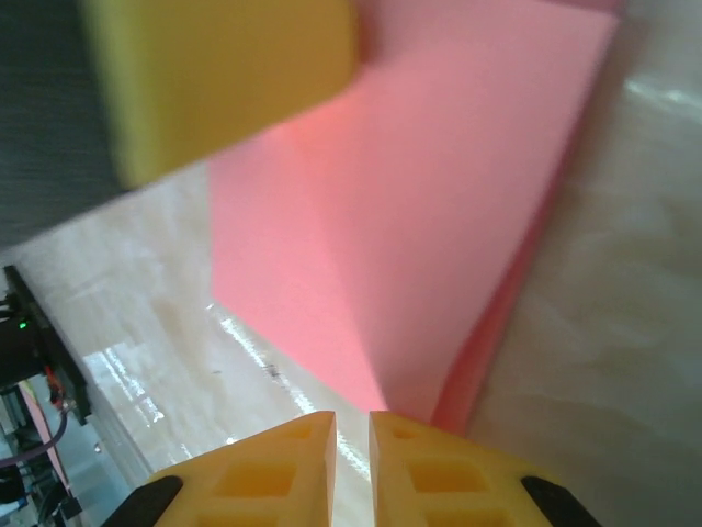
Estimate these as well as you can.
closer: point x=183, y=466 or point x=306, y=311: point x=183, y=466
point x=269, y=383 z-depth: 139 mm
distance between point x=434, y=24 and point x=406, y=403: 75 mm
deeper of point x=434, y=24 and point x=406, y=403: point x=406, y=403
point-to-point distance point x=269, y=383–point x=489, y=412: 78 mm
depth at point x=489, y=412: 83 mm
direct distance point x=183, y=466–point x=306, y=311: 53 mm
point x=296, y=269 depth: 112 mm
